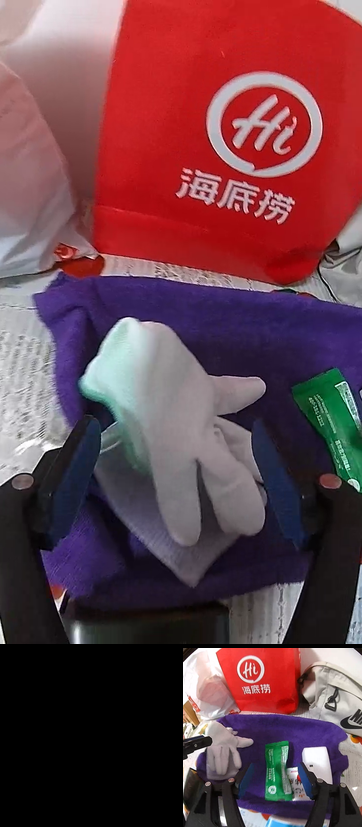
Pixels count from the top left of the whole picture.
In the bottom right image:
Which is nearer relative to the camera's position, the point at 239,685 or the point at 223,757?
the point at 223,757

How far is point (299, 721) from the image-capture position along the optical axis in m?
0.197

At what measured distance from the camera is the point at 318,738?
0.597ft

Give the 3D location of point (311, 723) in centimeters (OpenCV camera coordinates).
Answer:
(9.2, -3.6, 18.8)

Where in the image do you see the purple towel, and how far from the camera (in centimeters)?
[287, 730], 21.2 centimeters

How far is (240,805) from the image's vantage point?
10.1cm

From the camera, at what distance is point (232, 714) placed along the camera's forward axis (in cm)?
24.7

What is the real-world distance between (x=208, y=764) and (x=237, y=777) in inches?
6.13

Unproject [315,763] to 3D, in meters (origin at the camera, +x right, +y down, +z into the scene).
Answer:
(0.074, 0.044, 0.129)

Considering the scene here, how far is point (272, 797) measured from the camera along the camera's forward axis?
128 millimetres

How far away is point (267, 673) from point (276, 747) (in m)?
0.182

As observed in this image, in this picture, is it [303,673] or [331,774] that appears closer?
[331,774]

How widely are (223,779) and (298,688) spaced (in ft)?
0.997

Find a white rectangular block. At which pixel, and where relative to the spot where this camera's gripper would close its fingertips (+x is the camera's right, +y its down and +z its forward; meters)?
(316, 758), offset (0.073, -0.006, 0.006)

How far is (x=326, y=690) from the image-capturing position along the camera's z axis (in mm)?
160

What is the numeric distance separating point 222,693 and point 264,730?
231 mm

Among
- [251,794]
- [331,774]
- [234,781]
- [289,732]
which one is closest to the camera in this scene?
[234,781]

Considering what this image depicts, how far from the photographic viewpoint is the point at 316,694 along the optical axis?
18.5 cm

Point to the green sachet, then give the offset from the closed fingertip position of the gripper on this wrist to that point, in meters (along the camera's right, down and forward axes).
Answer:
(278, 772), offset (0.005, 0.022, 0.023)

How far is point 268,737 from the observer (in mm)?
214
